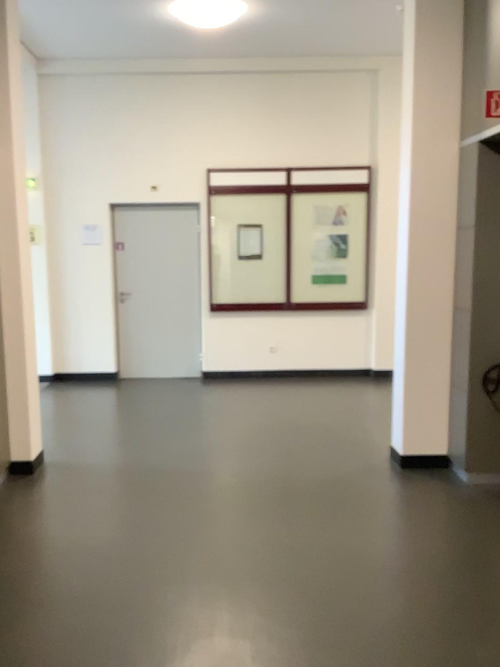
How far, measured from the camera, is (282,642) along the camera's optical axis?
2806 mm

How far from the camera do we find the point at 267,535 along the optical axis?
3.89 metres

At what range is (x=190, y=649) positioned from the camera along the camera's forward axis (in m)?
2.75

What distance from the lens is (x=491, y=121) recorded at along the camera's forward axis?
419cm

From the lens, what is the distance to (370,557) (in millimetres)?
3624

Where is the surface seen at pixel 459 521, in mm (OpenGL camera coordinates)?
(1128, -1017, -4109)

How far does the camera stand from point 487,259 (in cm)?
467

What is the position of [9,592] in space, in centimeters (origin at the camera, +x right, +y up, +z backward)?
(-104, -112, -320)

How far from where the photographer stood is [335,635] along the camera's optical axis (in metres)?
2.87

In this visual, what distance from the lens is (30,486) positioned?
4683 millimetres

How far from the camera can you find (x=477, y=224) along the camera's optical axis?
15.2ft

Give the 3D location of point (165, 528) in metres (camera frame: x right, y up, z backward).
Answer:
(-0.45, -1.03, -3.98)
